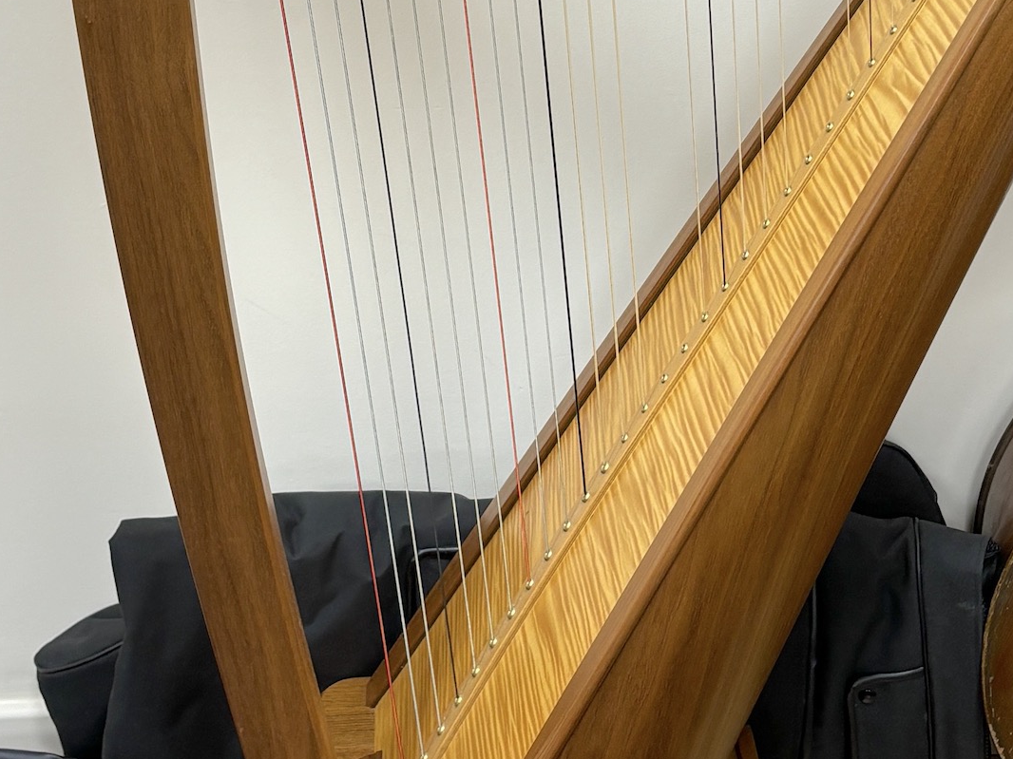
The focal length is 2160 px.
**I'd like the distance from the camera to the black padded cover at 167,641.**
1729mm

